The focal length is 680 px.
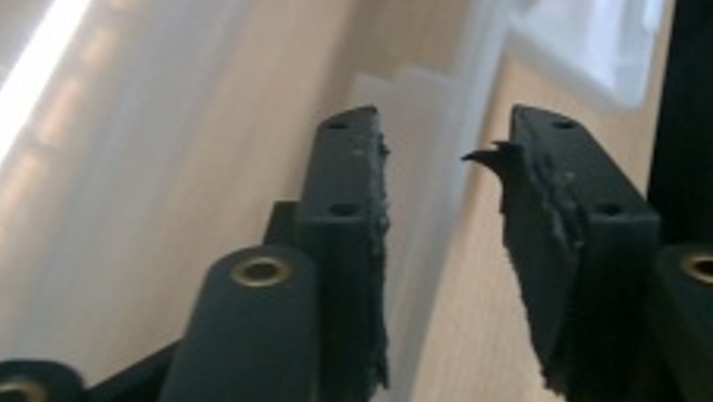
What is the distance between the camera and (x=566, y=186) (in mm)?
87

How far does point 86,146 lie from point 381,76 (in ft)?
0.321

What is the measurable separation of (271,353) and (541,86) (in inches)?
7.91

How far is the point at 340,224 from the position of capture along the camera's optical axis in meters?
0.082

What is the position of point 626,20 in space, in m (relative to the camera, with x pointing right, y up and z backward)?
(0.071, 0.047, -0.172)

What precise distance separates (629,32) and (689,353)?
0.127 m

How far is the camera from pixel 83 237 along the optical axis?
0.676 feet

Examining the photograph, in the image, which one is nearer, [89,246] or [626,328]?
[626,328]

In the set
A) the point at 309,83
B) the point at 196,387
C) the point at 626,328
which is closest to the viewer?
the point at 196,387

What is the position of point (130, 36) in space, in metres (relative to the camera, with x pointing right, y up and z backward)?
(-0.075, 0.055, -0.227)

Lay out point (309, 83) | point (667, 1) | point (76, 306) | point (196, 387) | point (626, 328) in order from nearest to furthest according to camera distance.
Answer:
1. point (196, 387)
2. point (626, 328)
3. point (76, 306)
4. point (309, 83)
5. point (667, 1)

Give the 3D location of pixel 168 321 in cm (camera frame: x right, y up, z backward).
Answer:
(-5.4, -3.5, -20.2)

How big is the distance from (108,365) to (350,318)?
0.443ft

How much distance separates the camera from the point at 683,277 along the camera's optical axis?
0.072 m

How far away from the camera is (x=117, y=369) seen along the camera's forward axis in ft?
0.644

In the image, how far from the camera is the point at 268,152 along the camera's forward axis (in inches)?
8.70

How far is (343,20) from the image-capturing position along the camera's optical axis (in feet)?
0.784

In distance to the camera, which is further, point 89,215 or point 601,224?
point 89,215

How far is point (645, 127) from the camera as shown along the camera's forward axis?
241 mm

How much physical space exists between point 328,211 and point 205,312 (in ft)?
0.068

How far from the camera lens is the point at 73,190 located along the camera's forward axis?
21.0cm

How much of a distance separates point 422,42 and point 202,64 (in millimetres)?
77

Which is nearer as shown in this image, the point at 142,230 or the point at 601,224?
the point at 601,224
